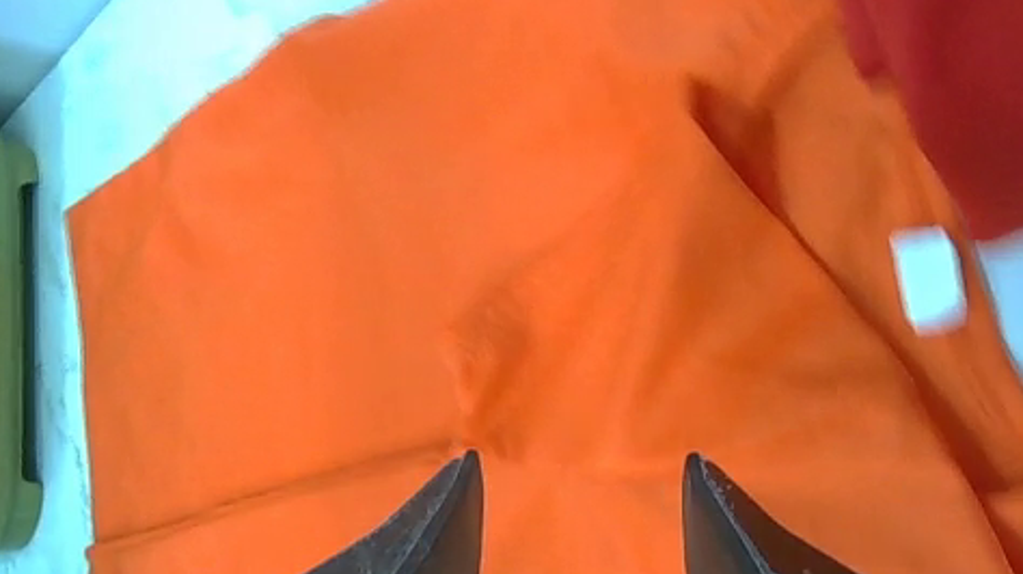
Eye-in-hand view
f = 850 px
Q1. Please report the distance between the lens and the orange cloth. Roughly is fine.
A1. About 13 inches.

Q2. Let me know the depth of the small white tag. Roughly is fine.
A2. About 9 inches.

